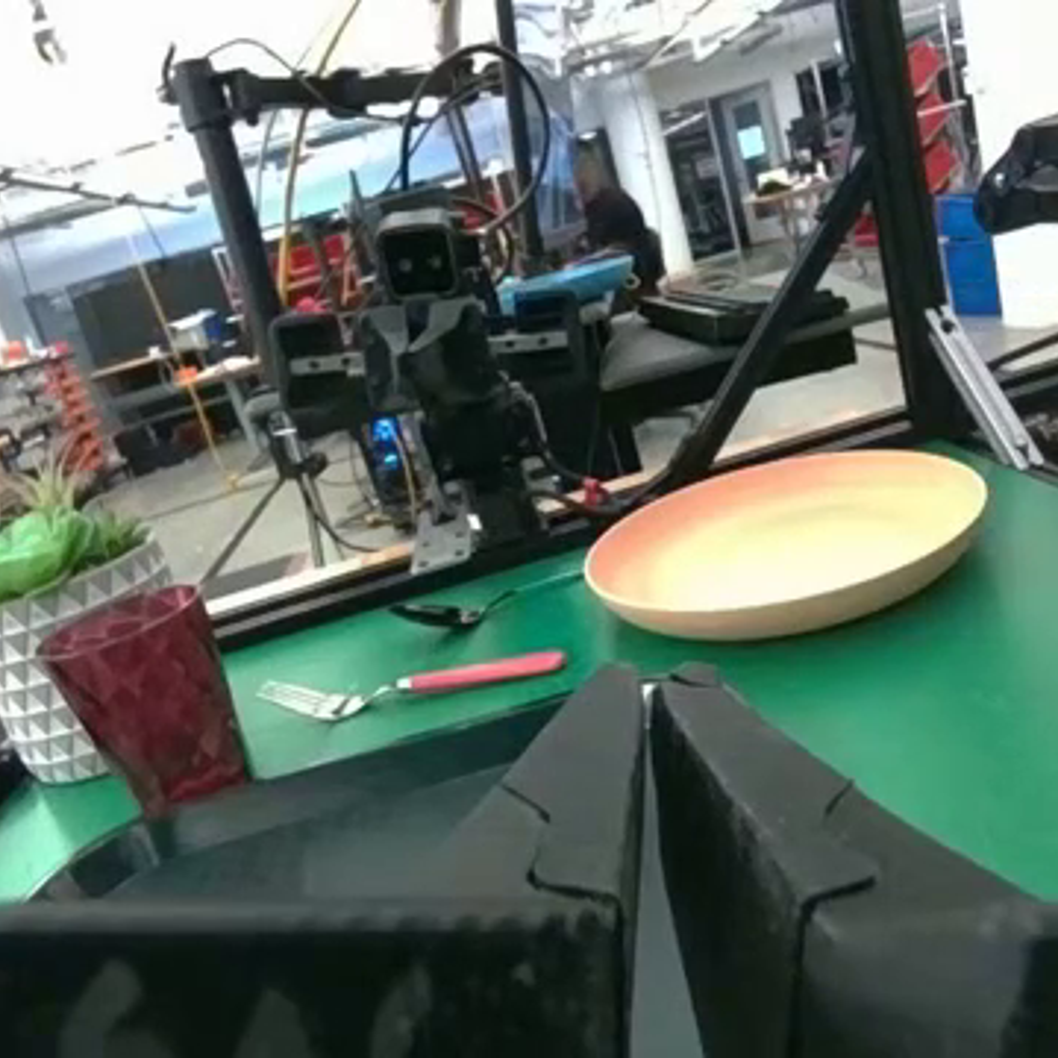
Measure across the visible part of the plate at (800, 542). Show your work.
Physical size: about 25.4 cm
Opposite edges: (595, 591), (985, 504)
Size in pixels = sqrt((985 - 595)^2 + (591 - 504)^2) = 400 px
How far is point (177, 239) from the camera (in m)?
5.245
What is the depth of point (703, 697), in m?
0.094
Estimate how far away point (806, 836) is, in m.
0.066
